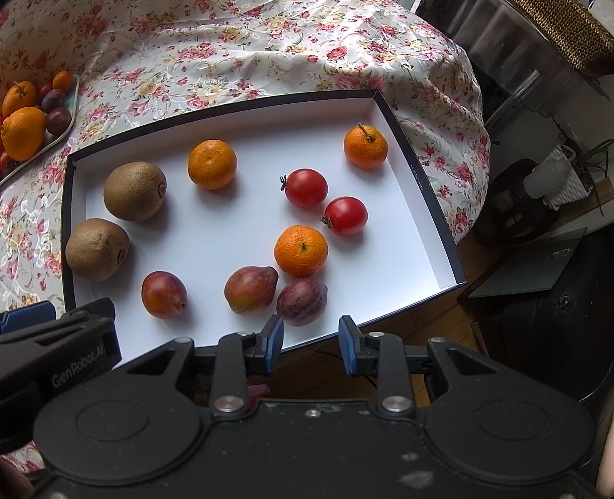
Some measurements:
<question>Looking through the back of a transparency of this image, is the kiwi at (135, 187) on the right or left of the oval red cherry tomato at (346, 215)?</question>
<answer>right</answer>
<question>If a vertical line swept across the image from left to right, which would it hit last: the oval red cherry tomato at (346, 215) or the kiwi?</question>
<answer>the oval red cherry tomato</answer>
